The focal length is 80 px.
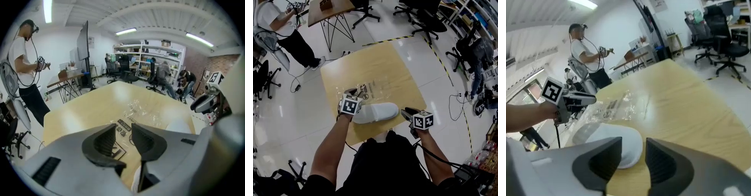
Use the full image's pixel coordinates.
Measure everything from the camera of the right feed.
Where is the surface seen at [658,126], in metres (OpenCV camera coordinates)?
(0.070, 0.070, 0.183)

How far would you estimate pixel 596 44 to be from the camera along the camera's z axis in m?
2.976

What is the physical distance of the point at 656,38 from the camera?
82.08 inches

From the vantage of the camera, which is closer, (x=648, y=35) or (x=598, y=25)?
(x=648, y=35)

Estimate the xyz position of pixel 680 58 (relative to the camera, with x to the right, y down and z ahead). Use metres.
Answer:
(1.623, -1.256, 2.116)

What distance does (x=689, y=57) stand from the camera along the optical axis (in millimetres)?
1895

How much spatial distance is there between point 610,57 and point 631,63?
3.089ft

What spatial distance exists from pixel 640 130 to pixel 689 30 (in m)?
3.752

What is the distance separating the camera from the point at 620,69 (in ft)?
11.201

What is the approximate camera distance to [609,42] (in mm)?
2884

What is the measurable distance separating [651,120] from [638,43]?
224.0cm

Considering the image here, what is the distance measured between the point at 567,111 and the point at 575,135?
152mm

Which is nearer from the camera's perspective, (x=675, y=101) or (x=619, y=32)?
(x=675, y=101)

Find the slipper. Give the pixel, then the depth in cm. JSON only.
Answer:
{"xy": [631, 144], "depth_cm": 17.8}

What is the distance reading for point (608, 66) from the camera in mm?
3470

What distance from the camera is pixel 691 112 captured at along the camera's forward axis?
16.0cm

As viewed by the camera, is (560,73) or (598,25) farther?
(560,73)

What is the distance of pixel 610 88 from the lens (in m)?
0.567
